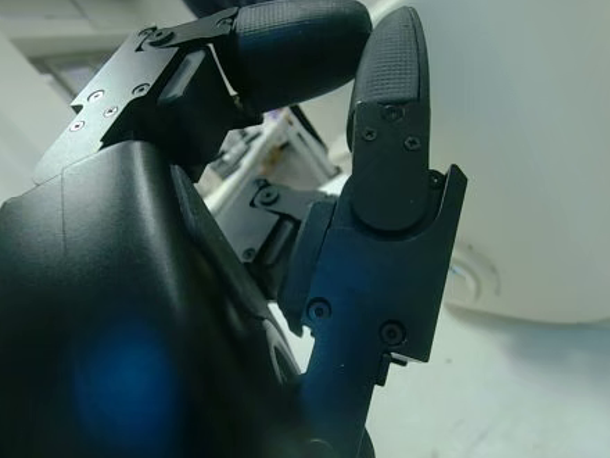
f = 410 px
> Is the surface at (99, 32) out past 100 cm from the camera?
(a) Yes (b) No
a
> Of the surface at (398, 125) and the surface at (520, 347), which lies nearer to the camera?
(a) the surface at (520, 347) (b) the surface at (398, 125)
b
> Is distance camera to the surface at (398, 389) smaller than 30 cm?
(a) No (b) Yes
b
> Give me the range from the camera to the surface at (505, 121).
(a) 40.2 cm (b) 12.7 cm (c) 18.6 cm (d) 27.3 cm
b
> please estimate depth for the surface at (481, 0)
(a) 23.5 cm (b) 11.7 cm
b
